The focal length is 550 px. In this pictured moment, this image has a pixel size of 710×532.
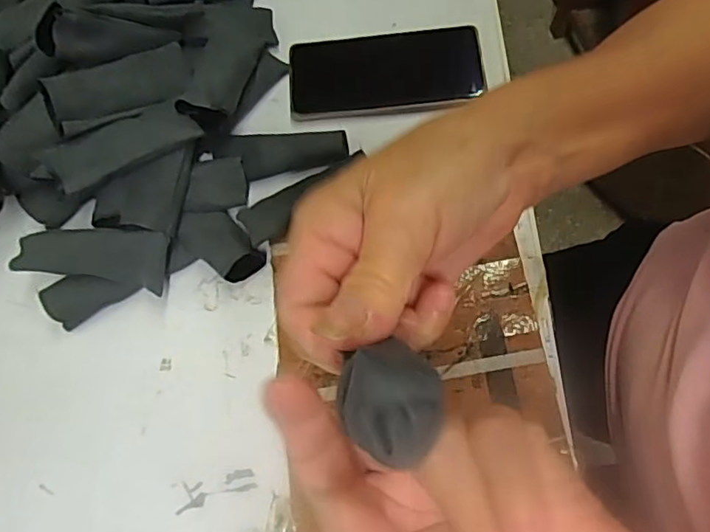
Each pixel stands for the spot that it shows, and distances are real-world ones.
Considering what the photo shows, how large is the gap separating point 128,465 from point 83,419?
0.047 m

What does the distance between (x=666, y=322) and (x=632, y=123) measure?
0.559 ft

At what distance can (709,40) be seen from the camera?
0.766 feet

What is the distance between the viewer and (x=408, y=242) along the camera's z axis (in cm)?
18.0

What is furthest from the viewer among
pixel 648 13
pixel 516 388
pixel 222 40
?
pixel 222 40

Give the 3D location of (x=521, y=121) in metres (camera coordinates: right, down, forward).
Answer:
(0.065, -0.056, 0.204)

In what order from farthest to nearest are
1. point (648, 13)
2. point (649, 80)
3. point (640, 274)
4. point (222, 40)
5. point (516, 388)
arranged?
1. point (222, 40)
2. point (640, 274)
3. point (516, 388)
4. point (648, 13)
5. point (649, 80)

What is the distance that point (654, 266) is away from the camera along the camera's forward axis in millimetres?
392

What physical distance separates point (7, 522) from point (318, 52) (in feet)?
1.326

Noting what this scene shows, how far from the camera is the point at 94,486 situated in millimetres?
396

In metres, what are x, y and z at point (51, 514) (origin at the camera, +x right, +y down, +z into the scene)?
(-0.190, 0.158, 0.394)

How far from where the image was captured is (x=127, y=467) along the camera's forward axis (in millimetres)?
396

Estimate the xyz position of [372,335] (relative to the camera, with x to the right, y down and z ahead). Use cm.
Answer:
(0.7, 2.2, 17.5)

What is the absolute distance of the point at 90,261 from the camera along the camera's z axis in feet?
1.331

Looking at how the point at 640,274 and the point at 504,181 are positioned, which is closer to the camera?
the point at 504,181

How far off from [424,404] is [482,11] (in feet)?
1.473

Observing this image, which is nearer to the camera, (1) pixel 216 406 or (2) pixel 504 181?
(2) pixel 504 181

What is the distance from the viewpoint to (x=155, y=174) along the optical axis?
407mm

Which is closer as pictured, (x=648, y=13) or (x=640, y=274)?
(x=648, y=13)

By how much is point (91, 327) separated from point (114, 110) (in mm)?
154

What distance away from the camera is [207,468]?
38.7cm

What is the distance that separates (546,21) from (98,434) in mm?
1375

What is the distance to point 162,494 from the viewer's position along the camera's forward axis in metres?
0.386
